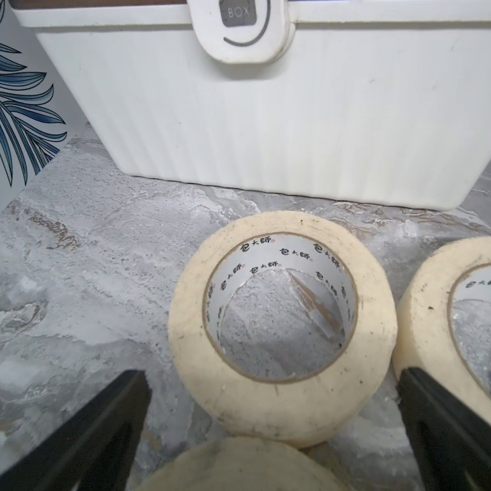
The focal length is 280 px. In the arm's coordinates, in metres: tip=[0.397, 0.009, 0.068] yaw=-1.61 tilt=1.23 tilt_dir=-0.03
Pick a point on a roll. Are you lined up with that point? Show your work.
Roll: at (296, 411)
Spot straight below the gripper: (275, 404)
Error right in the image: about 0.008 m
Error up in the image: about -0.003 m
Image right, in the arm's axes = (cos(yaw), sin(yaw)) = (cos(-1.61), sin(-1.61)) = (-0.039, -0.999)
Image up, in the arm's axes = (-sin(yaw), cos(yaw)) = (0.999, -0.039)
Move = error right * image right + error up * image up = 0.008 * (-0.039, -0.999) + (-0.003) * (0.999, -0.039) = (-0.003, -0.008) m
Goal = tip + move = (0.397, 0.009) + (-0.003, -0.008) = (0.394, 0.001) m
Length of the move = sqrt((-0.003)^2 + (-0.008)^2) = 0.009 m
Lined up (within 0.02 m)? 0.009 < 0.02, so yes
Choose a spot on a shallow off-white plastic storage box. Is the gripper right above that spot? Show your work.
Shallow off-white plastic storage box: at (340, 99)
Spot straight below the gripper: (275, 404)
Error right in the image: about 0.043 m
Error up in the image: about 0.136 m
Image right, in the arm's axes = (cos(yaw), sin(yaw)) = (cos(-1.61), sin(-1.61)) = (-0.039, -0.999)
Image up, in the arm's axes = (-sin(yaw), cos(yaw)) = (0.999, -0.039)
Move = error right * image right + error up * image up = 0.043 * (-0.039, -0.999) + 0.136 * (0.999, -0.039) = (0.134, -0.048) m
Goal = tip + move = (0.397, 0.009) + (0.134, -0.048) = (0.531, -0.039) m
Length of the move = sqrt(0.134^2 + (-0.048)^2) = 0.142 m
Lined up (within 0.02 m)? 0.142 >= 0.02, so no
